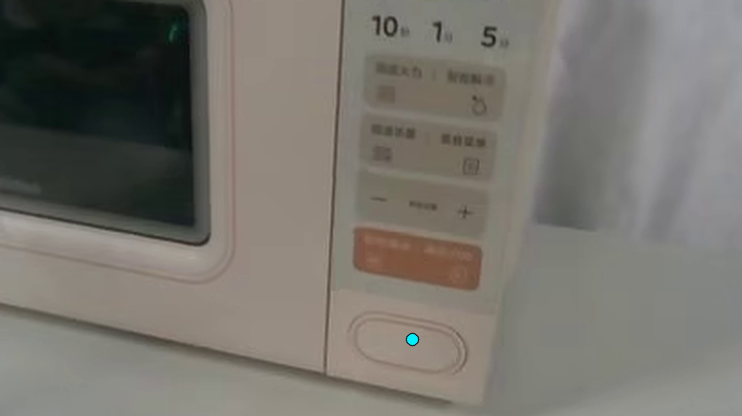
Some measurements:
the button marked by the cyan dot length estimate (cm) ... 5.7
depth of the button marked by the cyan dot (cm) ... 33.9
